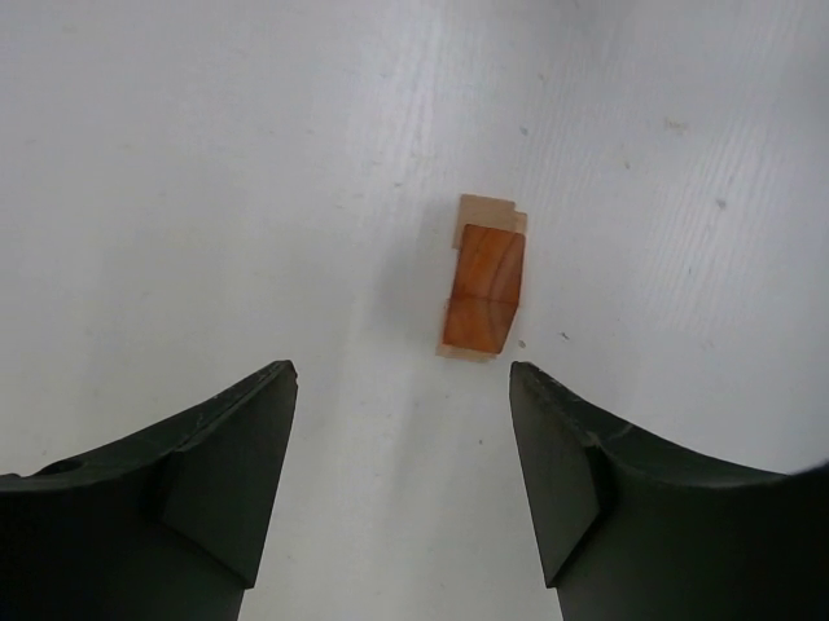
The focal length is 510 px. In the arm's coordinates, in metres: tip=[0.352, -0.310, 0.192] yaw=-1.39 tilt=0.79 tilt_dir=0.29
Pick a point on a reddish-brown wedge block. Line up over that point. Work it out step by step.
Reddish-brown wedge block: at (482, 309)
Going straight down, the gripper lands at: (439, 312)
Offset right in the picture ≈ 0.026 m
Offset up in the picture ≈ 0.009 m
Picture right, in the arm's axes = (cos(yaw), sin(yaw)) = (cos(-1.39), sin(-1.39)) = (0.180, -0.984)
Picture up, in the arm's axes = (-sin(yaw), cos(yaw)) = (0.984, 0.180)
Move = offset right · picture right + offset up · picture up = 0.026 · (0.180, -0.984) + 0.009 · (0.984, 0.180) = (0.014, -0.024) m
New position = tip + move = (0.352, -0.310) + (0.014, -0.024) = (0.366, -0.334) m
Length of the move = √(0.014² + (-0.024)²) = 0.028 m
Lined up to begin with (within 0.02 m)? 0.028 ≥ 0.02, so no
